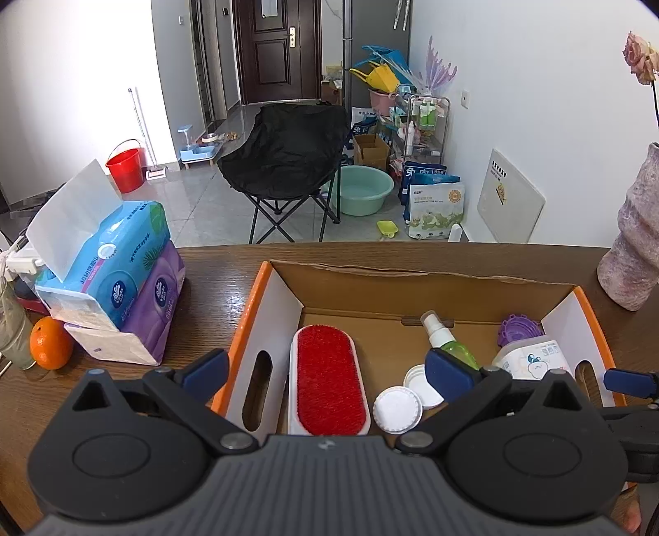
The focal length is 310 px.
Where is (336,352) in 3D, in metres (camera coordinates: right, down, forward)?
(0.007, 0.063, 0.248)

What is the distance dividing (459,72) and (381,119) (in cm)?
88.2

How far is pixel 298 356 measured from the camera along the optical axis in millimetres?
238

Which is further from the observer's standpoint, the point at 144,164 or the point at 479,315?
the point at 144,164

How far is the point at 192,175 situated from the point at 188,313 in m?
2.29

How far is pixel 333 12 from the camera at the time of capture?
2.96 metres

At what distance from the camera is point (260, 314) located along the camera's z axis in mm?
247

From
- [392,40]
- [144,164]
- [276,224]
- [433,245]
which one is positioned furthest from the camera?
[144,164]

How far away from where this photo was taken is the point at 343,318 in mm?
317

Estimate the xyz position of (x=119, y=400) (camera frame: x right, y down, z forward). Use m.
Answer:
(-0.058, 0.035, 0.066)

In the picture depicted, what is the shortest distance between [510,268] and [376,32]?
2.58 meters

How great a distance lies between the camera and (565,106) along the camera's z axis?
63.4 centimetres

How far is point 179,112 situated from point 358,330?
108.51 inches

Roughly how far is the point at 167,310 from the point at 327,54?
433.7 cm

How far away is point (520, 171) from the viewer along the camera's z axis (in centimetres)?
95.8

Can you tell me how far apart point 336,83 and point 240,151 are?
2.52 meters

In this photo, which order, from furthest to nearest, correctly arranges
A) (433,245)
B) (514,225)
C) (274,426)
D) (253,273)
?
(514,225) → (433,245) → (253,273) → (274,426)

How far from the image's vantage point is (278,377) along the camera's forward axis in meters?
0.25

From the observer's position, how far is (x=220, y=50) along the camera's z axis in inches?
112.87

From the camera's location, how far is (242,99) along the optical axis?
12.598 feet

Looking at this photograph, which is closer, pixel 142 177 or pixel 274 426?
pixel 274 426

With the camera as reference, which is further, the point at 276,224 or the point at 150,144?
the point at 150,144

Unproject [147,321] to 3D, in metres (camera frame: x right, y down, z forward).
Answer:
(-0.174, 0.044, 0.258)
